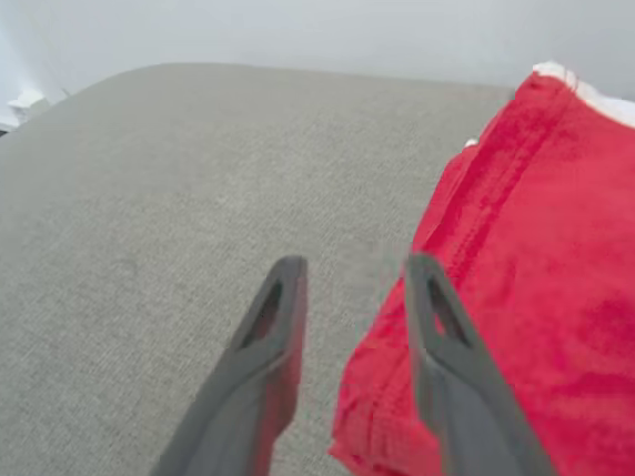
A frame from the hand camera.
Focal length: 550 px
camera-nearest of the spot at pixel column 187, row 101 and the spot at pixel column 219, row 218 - the spot at pixel column 219, row 218
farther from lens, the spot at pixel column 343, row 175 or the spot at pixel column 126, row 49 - the spot at pixel column 126, row 49
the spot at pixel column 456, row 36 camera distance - 56.2 centimetres
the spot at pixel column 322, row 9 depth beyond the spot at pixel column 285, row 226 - 34.9 centimetres
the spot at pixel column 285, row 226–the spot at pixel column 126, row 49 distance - 73.8 centimetres
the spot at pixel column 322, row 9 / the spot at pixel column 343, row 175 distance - 39.9 centimetres
